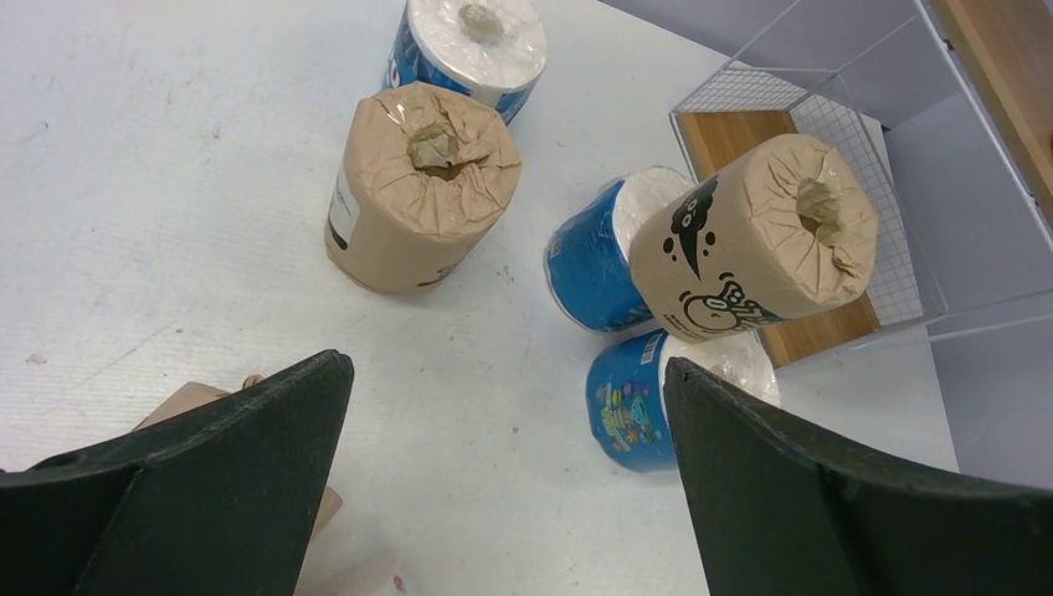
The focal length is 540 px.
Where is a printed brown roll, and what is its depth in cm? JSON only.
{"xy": [429, 180], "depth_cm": 31.7}
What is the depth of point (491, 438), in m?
0.407
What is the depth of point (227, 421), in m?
0.092
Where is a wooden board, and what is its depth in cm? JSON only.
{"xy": [722, 135], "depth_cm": 60.5}
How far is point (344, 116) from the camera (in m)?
0.433
